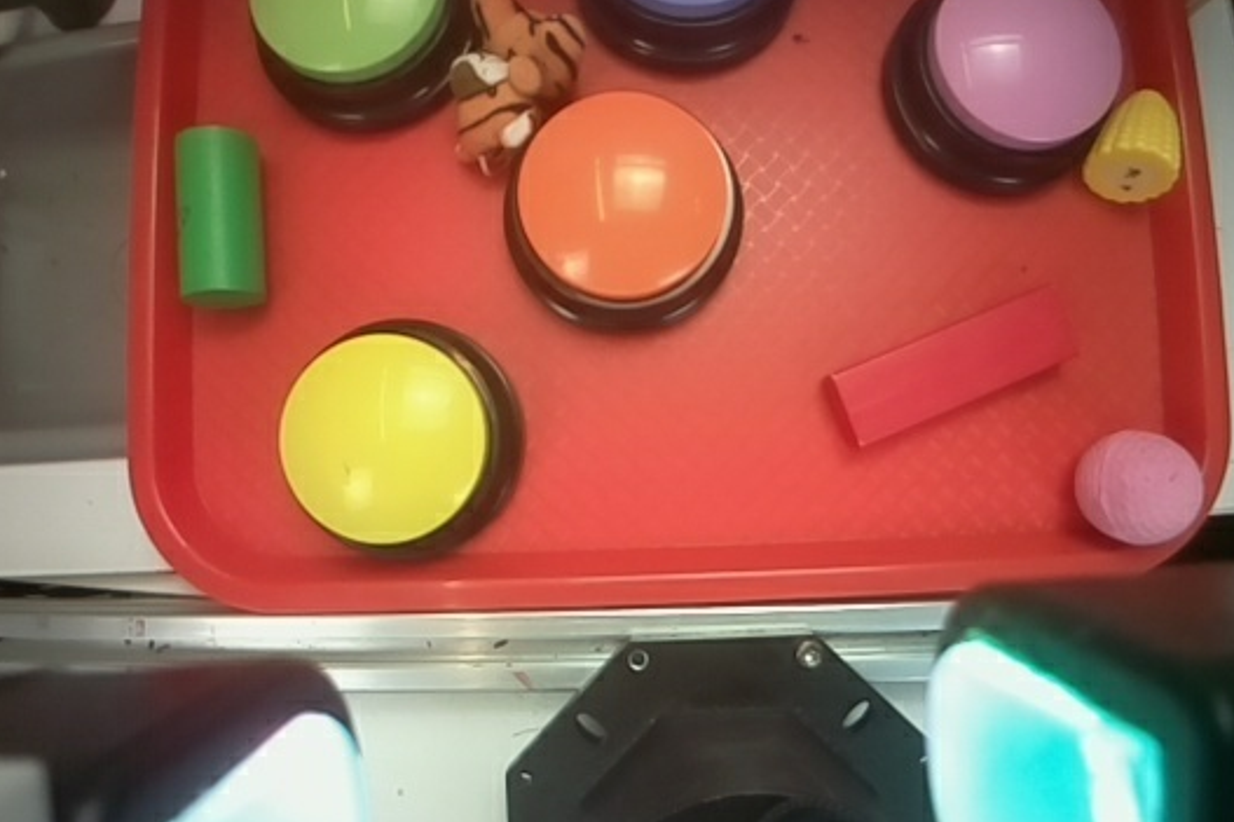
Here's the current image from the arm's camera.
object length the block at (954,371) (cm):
9.6
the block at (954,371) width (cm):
3.1
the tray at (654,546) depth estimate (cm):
29.3
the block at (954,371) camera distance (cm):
28.4
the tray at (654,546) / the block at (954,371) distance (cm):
12.9
